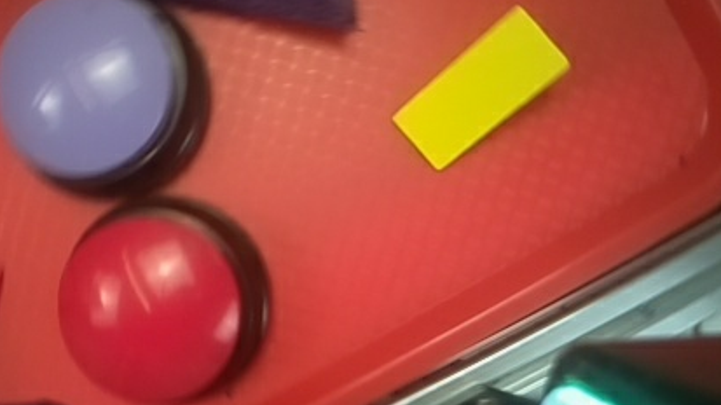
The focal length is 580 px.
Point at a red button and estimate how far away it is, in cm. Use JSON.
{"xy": [149, 294], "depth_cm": 21.5}
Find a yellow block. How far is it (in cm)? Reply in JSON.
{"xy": [514, 61], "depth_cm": 22.8}
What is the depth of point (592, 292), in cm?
23.3
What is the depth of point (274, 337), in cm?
24.9
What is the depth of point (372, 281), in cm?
24.9
